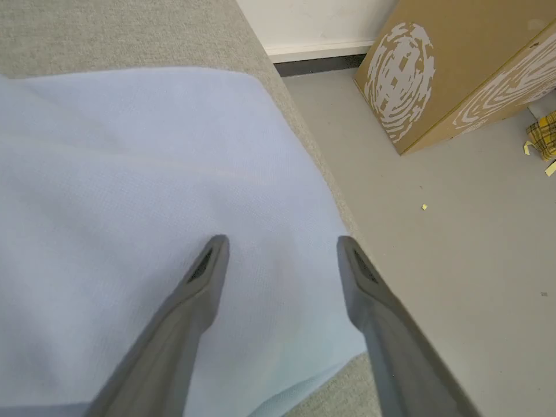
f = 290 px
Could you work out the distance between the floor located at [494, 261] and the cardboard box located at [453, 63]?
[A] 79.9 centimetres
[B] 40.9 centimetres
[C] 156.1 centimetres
[B] 40.9 centimetres
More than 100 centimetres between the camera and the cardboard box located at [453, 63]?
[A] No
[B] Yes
[A] No
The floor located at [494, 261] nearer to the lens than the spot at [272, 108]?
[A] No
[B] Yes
[A] No
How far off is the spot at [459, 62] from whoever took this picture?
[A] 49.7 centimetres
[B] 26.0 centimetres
[A] 49.7 centimetres
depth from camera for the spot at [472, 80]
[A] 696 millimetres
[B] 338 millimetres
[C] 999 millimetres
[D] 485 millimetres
[D] 485 millimetres
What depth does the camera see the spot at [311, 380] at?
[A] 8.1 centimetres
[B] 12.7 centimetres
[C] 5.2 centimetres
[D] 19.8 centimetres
[B] 12.7 centimetres
